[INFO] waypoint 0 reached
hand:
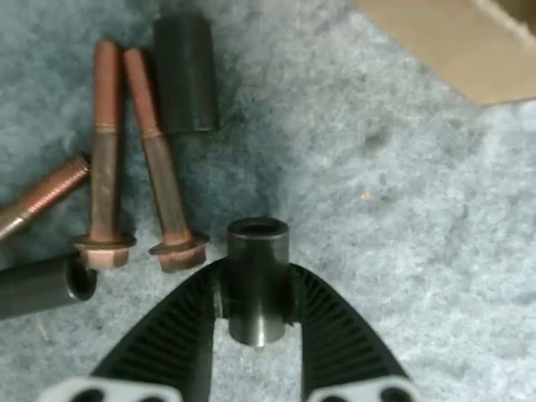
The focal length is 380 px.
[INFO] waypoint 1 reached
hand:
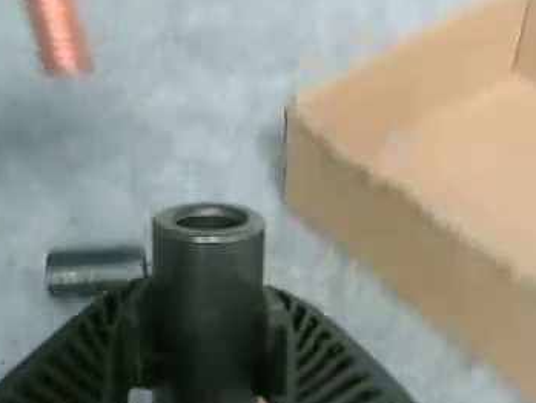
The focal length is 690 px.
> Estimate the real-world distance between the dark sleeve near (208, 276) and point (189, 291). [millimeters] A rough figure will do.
4
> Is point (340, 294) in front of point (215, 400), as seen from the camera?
nope
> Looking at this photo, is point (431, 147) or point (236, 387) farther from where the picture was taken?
point (431, 147)
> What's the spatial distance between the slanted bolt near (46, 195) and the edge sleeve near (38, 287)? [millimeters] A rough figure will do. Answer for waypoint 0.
32
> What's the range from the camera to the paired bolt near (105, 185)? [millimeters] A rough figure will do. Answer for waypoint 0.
126
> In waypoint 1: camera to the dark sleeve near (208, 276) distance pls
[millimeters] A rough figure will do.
109
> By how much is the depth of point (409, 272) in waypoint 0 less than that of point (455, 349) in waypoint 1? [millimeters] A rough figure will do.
99
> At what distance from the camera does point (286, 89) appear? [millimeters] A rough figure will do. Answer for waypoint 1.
349
